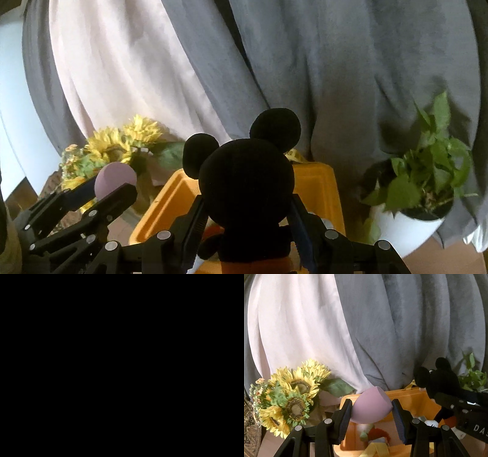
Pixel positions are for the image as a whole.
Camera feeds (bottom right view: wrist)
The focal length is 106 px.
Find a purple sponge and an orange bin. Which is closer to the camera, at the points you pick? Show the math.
Purple sponge: at (370, 409), depth ~ 10.2 cm
Orange bin: at (415, 400), depth ~ 32.9 cm
Compare the depths: 10.2 < 32.9
Closer to the camera: purple sponge
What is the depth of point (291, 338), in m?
0.252
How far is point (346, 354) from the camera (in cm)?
33.0
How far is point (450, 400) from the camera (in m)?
0.102
